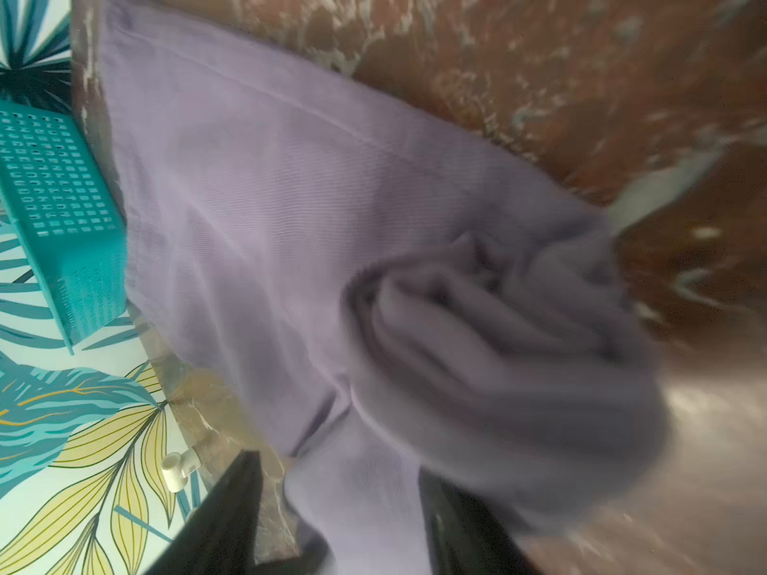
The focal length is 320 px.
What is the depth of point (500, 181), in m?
0.101
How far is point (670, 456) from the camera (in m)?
0.095
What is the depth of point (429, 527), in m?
0.088
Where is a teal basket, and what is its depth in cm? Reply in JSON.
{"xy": [66, 220], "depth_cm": 38.6}
